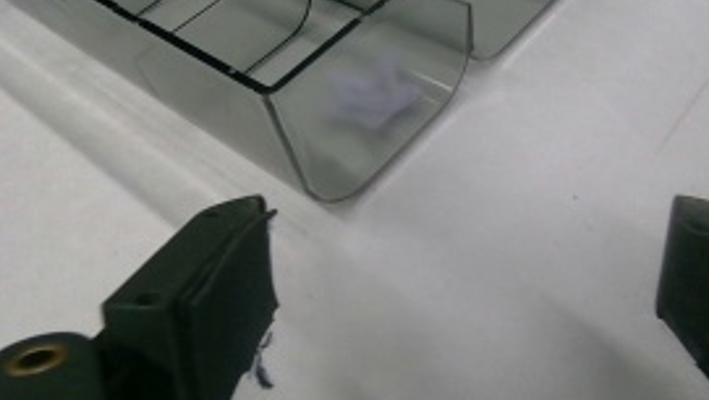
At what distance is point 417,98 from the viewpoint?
0.466 ft

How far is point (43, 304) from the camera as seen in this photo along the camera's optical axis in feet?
0.471

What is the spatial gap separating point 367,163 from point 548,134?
0.157ft

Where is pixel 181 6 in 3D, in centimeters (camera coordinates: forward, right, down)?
(20.9, -6.0, -6.8)

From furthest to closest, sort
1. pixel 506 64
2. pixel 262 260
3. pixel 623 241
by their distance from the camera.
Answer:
pixel 506 64 → pixel 623 241 → pixel 262 260

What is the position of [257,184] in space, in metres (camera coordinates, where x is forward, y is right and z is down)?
(0.153, -0.025, -0.004)

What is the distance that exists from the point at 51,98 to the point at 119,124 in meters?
0.031

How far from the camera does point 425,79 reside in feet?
0.461

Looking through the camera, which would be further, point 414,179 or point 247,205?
point 414,179

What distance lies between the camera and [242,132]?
0.442 ft

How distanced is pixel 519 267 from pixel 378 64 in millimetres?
54

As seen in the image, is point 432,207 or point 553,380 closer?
point 553,380

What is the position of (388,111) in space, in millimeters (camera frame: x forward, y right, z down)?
(136, 8, -21)

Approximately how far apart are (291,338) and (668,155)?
100 millimetres

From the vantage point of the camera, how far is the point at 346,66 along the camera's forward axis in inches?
4.59

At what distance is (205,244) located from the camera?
0.081 metres

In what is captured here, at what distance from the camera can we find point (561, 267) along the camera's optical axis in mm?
121

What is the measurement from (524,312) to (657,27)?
0.103m

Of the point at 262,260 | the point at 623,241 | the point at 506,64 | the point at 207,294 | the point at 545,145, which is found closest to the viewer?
the point at 207,294

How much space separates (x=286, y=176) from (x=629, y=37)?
0.108 m

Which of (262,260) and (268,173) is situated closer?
(262,260)

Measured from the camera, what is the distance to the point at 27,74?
20.3 centimetres

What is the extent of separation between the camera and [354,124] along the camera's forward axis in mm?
129
